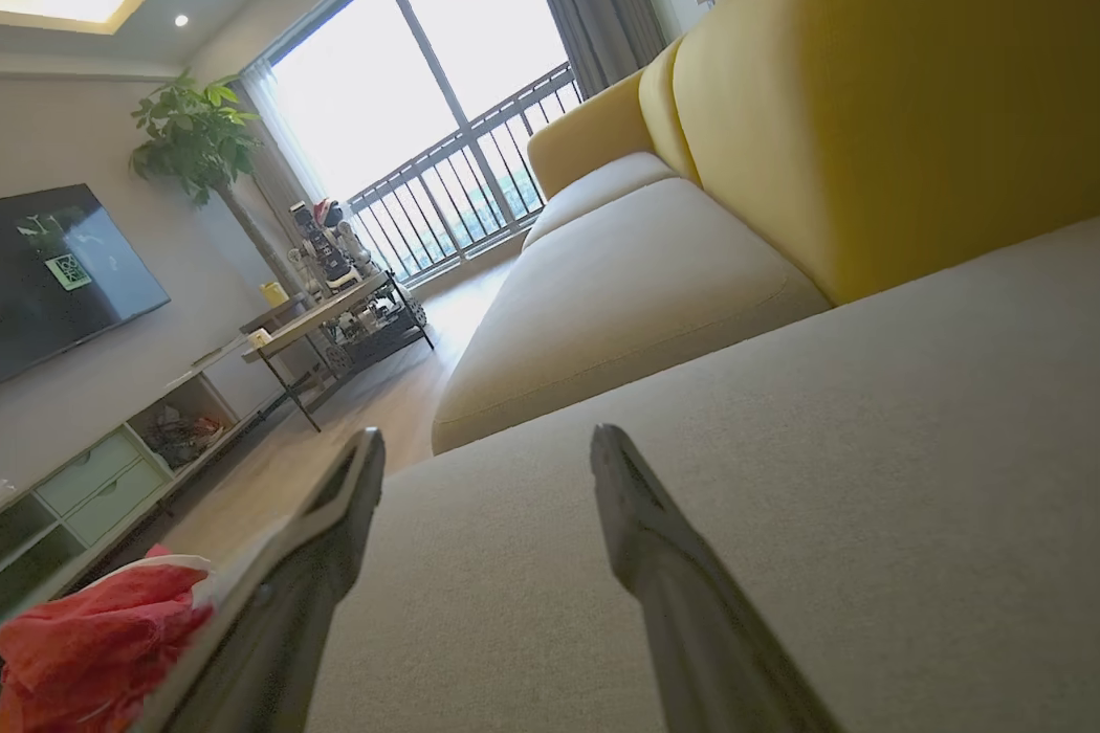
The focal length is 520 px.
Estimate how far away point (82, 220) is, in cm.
261.0
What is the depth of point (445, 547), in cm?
39.9
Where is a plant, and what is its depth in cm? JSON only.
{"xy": [201, 145], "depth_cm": 316.5}
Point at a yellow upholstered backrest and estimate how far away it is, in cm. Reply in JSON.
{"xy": [914, 113], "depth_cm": 46.2}
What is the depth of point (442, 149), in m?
3.92
